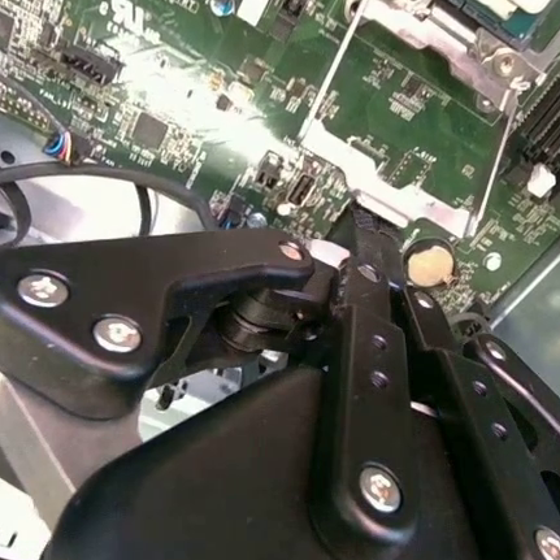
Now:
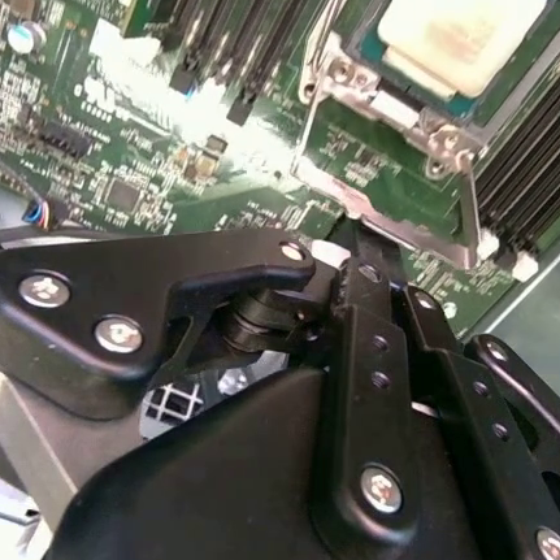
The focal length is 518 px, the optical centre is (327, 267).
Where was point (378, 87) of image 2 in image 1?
[431, 4]
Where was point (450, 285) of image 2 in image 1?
[495, 233]
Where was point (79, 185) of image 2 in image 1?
[103, 118]
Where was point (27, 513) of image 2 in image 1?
hidden
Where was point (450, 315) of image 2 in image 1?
[494, 266]
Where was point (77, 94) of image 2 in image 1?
[103, 12]
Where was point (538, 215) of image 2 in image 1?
out of view
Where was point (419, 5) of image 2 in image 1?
out of view
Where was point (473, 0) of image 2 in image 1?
out of view
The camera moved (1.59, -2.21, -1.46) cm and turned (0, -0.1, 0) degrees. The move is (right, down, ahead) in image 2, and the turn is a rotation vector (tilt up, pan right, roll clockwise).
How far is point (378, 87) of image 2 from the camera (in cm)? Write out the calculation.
Match in image 1: (431, 4)
Lens distortion: small
Without the rotation = (431, 4) rotated by (0, 0.1, 0) degrees = (432, 4)
Parallax in y = 4 - 87 = -83 px
Pixels from centre = 4 - 267 = -263 px
Depth = (focal length × move down - pixels from centre × move ahead) / parallax = (518 × (-2.21) - (-263) × (-1.46)) / (-83) = (-1144.78 - 383.98) / (-83) = -1528.76 / (-83) = 18.4 cm
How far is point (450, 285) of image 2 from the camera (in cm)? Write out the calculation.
Match in image 1: (495, 233)
Lens distortion: small
Without the rotation = (495, 233) rotated by (0, 0.1, 0) degrees = (496, 233)
Parallax in y = 233 - 285 = -52 px
Pixels from centre = 233 - 267 = -34 px
Depth = (focal length × move down - pixels from centre × move ahead) / parallax = (518 × (-2.21) - (-34) × (-1.46)) / (-52) = (-1144.78 - 49.64) / (-52) = -1194.42 / (-52) = 23.0 cm
